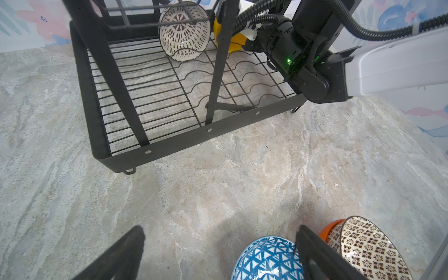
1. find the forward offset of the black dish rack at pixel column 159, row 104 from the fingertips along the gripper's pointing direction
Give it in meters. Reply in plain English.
Looks like 0.259 meters.
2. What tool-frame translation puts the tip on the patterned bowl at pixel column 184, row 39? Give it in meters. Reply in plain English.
The move is 0.077 meters to the left, 0.125 meters up and 0.359 meters forward.
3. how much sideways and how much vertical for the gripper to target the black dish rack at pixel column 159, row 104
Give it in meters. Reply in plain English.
0.120 meters to the left and 0.010 meters up to line up with the black dish rack at pixel column 159, row 104.
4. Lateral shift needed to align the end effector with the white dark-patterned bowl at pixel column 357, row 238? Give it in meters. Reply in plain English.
Roughly 0.211 meters to the right for the white dark-patterned bowl at pixel column 357, row 238.
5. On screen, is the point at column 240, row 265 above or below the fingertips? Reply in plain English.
The point at column 240, row 265 appears below the fingertips in the image.
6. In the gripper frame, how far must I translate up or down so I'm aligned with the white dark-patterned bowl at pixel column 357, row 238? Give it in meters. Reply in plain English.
Target offset 0.141 meters down.
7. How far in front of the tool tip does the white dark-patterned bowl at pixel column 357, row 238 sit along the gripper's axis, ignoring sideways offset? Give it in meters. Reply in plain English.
0.089 meters from the fingertips.
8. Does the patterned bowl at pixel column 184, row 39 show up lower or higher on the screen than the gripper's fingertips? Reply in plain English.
In the camera image, the patterned bowl at pixel column 184, row 39 appears higher than the gripper's fingertips.
